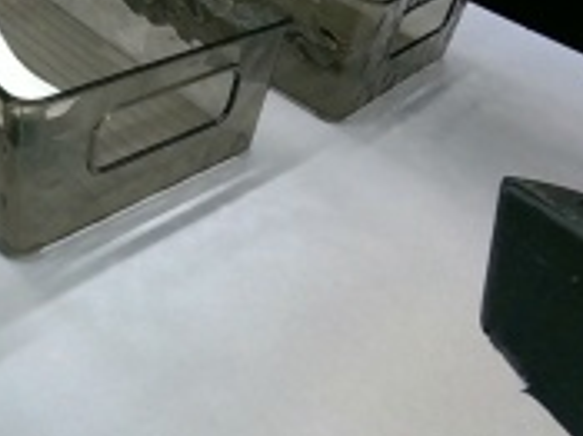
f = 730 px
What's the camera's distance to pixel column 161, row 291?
11.4 inches
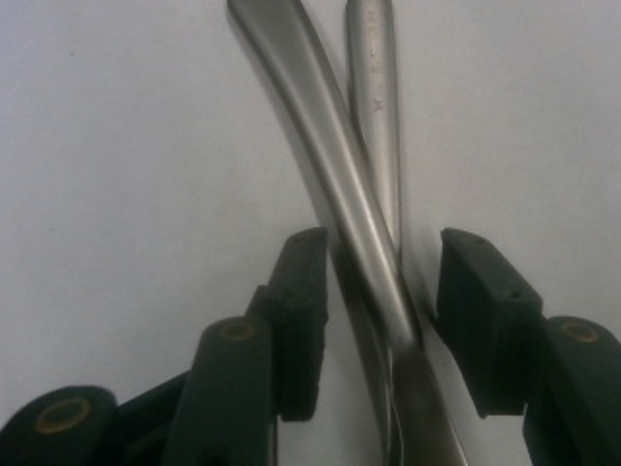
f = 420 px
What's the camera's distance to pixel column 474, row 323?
2.9 inches
